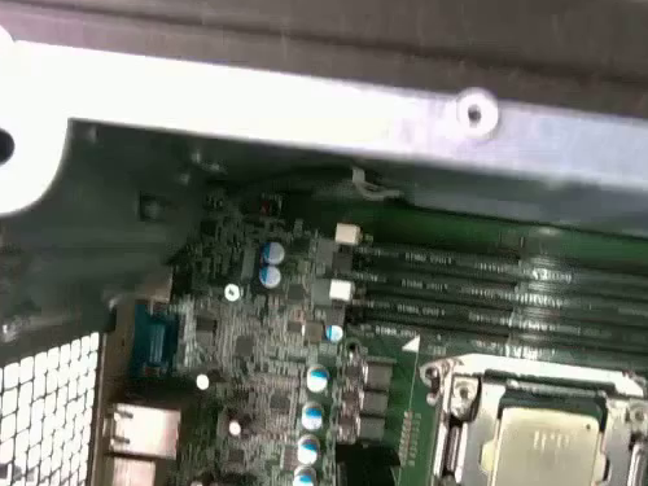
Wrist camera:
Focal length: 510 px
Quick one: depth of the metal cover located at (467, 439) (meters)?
I'd estimate 0.198 meters.
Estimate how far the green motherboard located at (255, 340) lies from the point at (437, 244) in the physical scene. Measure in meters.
About 0.082 meters.
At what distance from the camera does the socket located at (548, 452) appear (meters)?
Roughly 0.196 meters from the viewpoint.
